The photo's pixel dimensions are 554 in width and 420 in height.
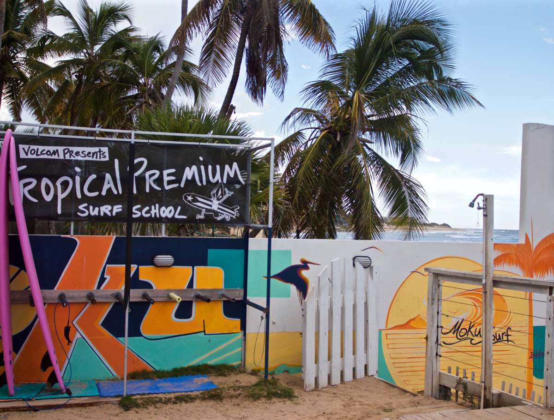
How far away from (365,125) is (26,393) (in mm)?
10075

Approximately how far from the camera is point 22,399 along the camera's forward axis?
5816mm

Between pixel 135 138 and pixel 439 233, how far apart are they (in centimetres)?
2747

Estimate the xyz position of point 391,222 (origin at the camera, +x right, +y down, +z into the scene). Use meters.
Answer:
(2.92, 0.31, 13.23)

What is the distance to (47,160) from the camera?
21.2 feet

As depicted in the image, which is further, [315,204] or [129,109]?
[129,109]

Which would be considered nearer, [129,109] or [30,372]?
[30,372]

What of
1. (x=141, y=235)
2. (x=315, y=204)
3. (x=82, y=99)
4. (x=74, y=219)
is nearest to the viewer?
(x=74, y=219)

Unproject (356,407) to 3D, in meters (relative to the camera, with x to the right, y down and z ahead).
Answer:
(0.93, 2.31, 6.05)

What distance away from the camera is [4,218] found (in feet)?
19.3

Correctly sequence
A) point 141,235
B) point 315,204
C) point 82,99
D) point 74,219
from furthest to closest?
point 82,99 > point 315,204 > point 141,235 > point 74,219

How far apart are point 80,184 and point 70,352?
2.16 metres

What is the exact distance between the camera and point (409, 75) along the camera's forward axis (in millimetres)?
13758

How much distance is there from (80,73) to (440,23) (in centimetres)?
1244

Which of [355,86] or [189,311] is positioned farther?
[355,86]

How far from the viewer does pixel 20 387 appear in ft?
20.4

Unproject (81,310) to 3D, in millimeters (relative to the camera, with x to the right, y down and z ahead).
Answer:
(-2540, 1310, 6719)

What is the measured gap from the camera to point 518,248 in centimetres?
974

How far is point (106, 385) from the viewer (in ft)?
21.3

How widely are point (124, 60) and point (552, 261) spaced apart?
15.6 metres

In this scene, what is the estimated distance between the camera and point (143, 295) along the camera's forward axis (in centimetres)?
686

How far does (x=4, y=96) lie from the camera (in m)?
21.1

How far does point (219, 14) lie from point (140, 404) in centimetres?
1136
